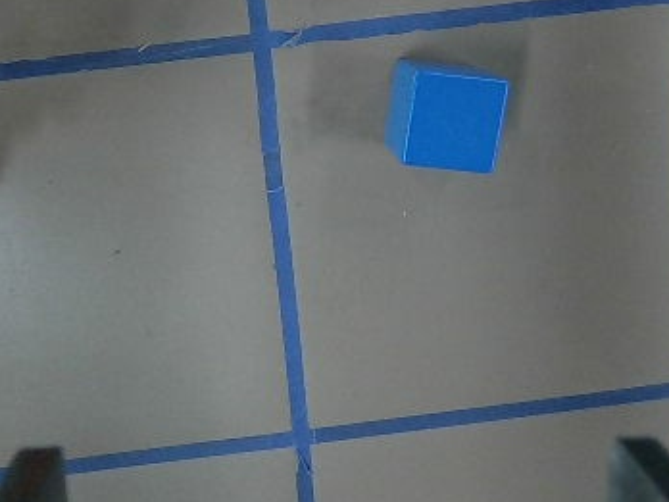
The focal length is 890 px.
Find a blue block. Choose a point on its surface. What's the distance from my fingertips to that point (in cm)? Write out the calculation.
Where the fingertips would meet: pixel (331, 462), depth ≈ 16.0 cm
Blue block: pixel (446, 110), depth ≈ 45.6 cm
Forward = object depth - fingertip depth = 45.6 - 16.0 = 29.6 cm
Right of the fingertips ≈ 8.1 cm
Down from the fingertips ≈ -7.3 cm
Straight-line distance = √(forward² + right² + down²) = √(29.6² + 8.1² + (-7.3)²) = 31.5 cm
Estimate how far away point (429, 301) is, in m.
0.530
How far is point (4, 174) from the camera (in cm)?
50.1
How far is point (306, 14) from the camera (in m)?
0.492
